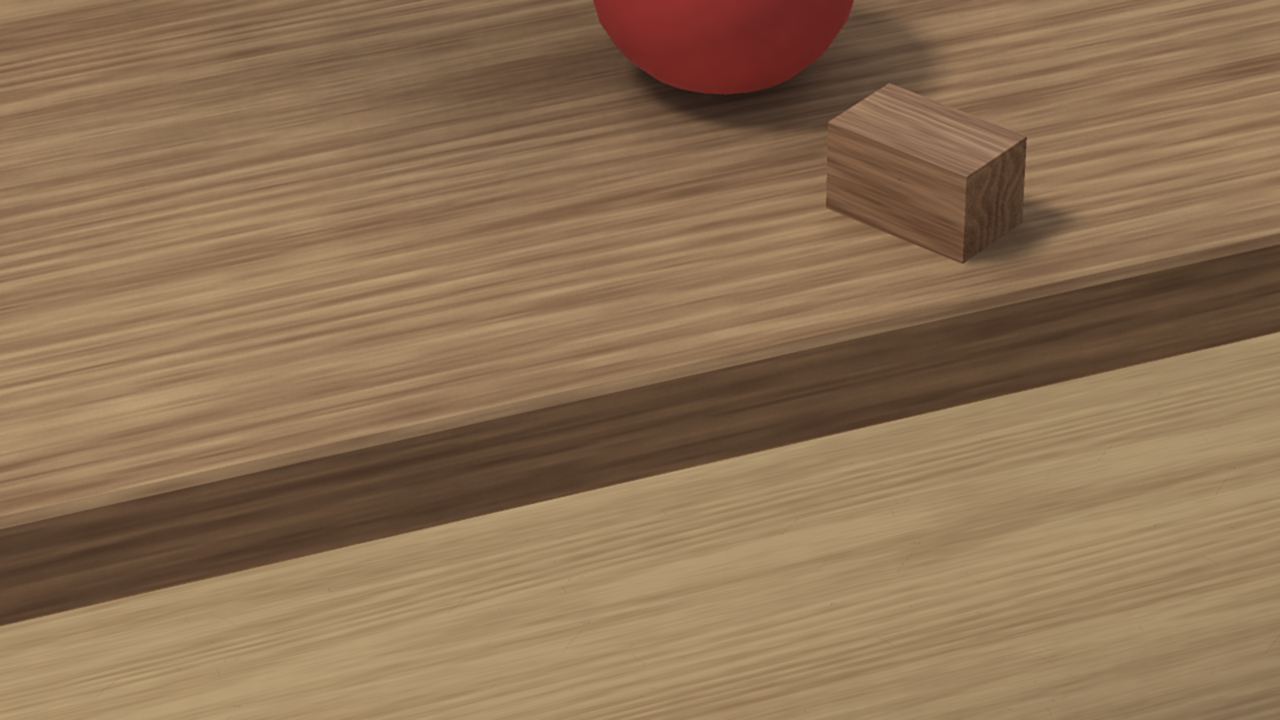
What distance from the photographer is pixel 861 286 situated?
106.5 centimetres

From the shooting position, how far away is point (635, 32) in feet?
3.667

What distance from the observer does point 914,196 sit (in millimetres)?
1074

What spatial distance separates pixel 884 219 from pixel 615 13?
9.3 centimetres

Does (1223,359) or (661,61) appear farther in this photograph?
(1223,359)

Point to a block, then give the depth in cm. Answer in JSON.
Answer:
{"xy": [926, 172], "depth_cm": 106.8}

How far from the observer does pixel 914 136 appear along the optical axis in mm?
1076

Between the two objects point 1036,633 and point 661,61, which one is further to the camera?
point 1036,633

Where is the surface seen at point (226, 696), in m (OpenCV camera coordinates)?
(-0.206, 0.168, 2.177)

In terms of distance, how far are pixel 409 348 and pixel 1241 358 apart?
144.6cm

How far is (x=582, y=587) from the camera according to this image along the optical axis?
2.254m

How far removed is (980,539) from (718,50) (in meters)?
1.200

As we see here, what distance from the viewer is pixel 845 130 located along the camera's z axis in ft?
3.542

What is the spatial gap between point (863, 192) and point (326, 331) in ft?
0.460

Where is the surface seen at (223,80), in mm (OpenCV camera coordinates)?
(-110, -74, 1151)

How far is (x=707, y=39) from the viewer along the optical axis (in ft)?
3.639

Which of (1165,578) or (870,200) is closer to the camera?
(870,200)

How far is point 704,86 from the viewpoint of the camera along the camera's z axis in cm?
112.6
